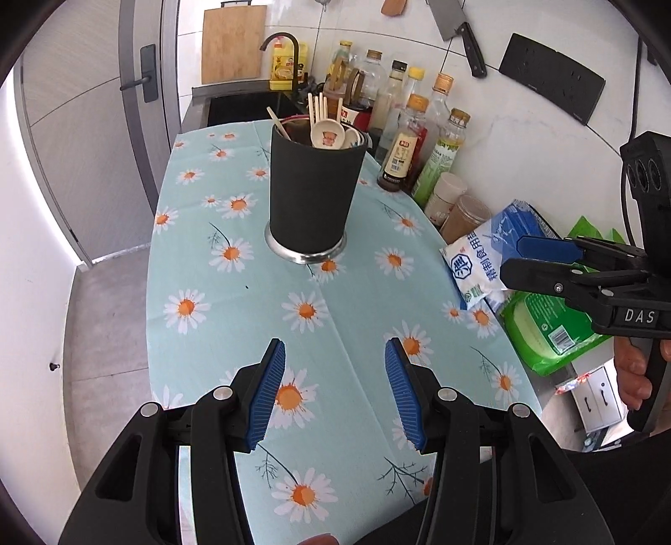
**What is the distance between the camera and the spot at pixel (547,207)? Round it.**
28 centimeters.

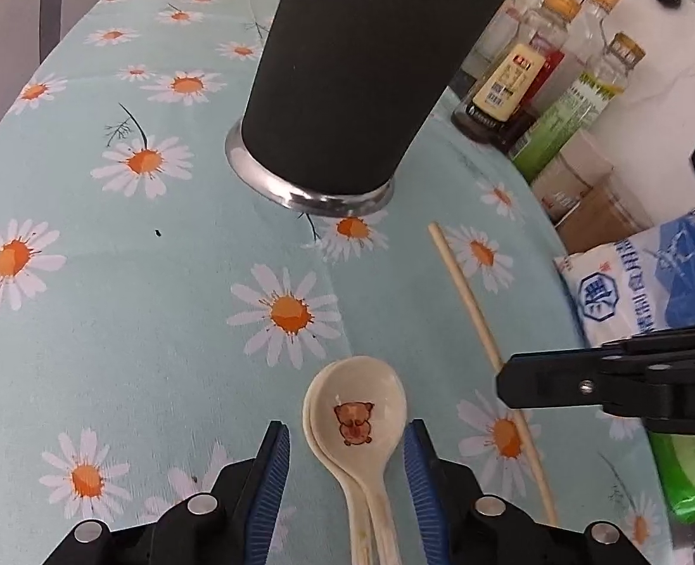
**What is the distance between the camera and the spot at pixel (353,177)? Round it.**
23 centimeters.

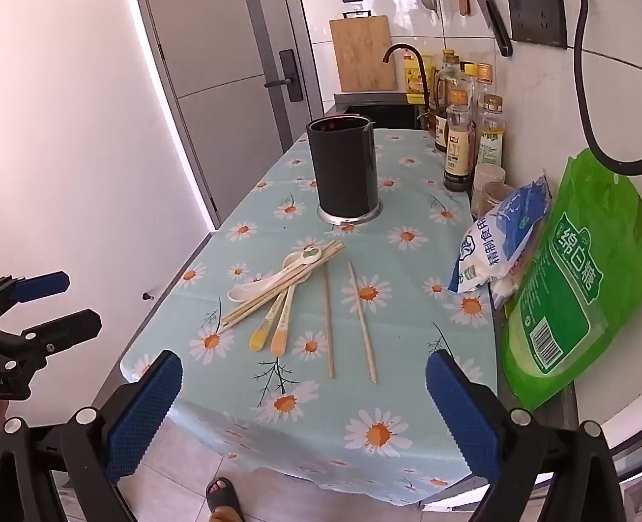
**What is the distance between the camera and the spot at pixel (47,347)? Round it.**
11 centimeters.

